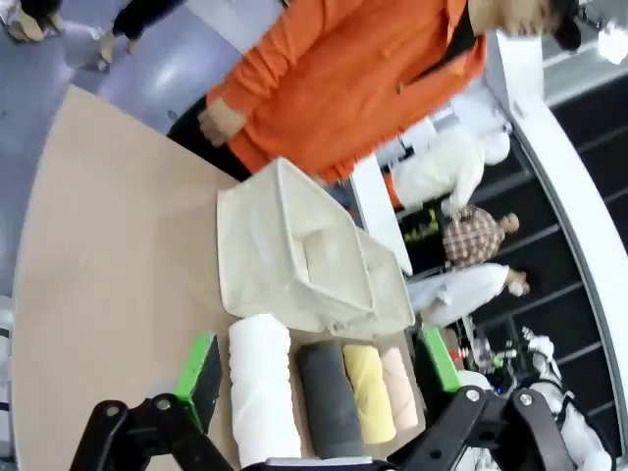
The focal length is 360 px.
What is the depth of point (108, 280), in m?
0.358
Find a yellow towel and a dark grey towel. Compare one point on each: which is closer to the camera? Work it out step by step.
Yellow towel: at (363, 363), depth ≈ 72.6 cm
Dark grey towel: at (330, 402), depth ≈ 54.6 cm
Compare the depths: 54.6 < 72.6
Closer to the camera: dark grey towel
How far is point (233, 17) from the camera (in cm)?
271.9
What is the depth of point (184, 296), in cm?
45.3
